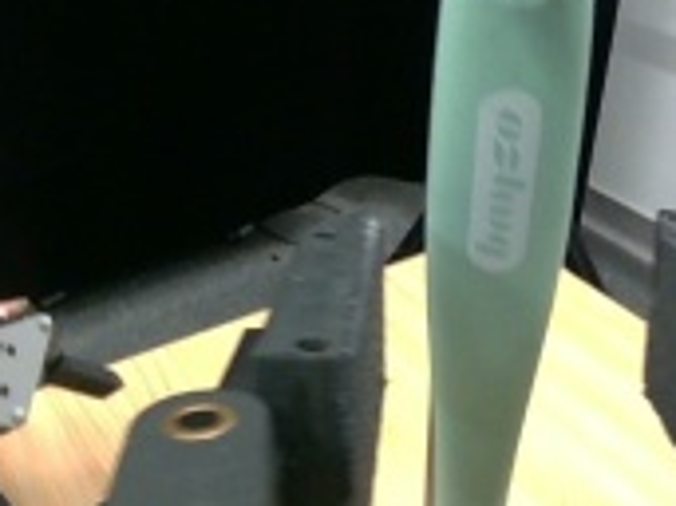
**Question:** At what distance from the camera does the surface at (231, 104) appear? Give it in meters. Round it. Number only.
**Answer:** 1.66

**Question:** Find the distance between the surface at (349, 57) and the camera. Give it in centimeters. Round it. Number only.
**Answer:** 176

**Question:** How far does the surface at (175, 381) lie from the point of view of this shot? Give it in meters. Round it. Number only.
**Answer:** 0.63

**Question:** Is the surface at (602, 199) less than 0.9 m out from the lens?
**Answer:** No.

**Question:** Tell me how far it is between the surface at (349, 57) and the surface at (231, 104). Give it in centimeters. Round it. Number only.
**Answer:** 27

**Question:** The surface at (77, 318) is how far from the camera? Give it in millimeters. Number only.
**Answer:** 1685

